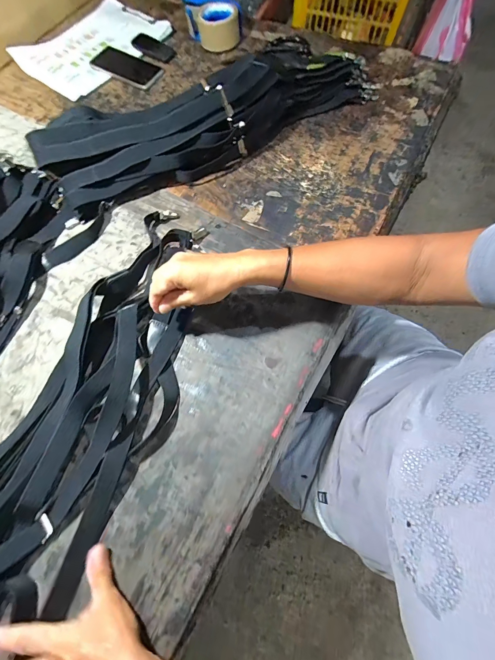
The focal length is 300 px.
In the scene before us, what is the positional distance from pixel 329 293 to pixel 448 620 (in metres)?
0.301

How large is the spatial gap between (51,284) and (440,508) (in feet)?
1.924

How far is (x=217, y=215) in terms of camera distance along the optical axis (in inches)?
20.92

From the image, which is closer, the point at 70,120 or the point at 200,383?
the point at 200,383

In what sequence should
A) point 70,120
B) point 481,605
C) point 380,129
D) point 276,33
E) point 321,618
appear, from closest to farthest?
point 481,605, point 70,120, point 380,129, point 276,33, point 321,618

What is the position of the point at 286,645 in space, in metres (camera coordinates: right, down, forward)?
(0.119, 0.951, 0.894)

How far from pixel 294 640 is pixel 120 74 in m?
1.587

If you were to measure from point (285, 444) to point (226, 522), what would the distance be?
225mm

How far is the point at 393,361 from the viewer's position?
20.38 inches

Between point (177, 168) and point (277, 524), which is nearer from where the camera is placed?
point (177, 168)

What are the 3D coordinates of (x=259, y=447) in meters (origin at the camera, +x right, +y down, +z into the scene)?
(0.015, 0.154, 0.391)

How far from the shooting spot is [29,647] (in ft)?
0.981

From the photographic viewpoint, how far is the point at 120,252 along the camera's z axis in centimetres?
51.3

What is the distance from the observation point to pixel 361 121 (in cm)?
58.3

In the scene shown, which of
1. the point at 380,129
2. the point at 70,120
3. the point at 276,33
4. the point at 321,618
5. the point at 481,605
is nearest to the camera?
the point at 481,605

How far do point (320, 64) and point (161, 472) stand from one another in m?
0.754

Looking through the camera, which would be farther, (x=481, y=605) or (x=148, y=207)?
(x=148, y=207)

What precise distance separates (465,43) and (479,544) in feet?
3.669

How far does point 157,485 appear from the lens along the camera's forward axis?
0.384m

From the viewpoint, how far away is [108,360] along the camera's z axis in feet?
1.378

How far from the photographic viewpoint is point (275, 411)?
40.6cm

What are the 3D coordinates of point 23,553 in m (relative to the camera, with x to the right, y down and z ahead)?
(-0.264, 0.262, 0.349)

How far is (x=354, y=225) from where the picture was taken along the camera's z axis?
50.4 centimetres
